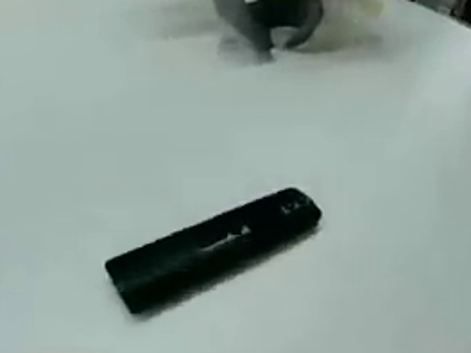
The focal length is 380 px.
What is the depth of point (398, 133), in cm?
41.6
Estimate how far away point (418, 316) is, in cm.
22.9
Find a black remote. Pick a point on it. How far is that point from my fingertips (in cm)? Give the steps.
Where the fingertips would meet: at (268, 326), depth ~ 12.4 cm
Black remote: at (151, 275), depth ~ 19.7 cm
Forward = object depth - fingertip depth = 19.7 - 12.4 = 7.3 cm
Right of the fingertips ~ -6.6 cm
Down from the fingertips ~ 0.2 cm
Straight-line distance = sqrt(forward**2 + right**2 + down**2) = sqrt(7.3**2 + (-6.6)**2 + 0.2**2) = 9.8 cm
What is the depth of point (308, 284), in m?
0.234
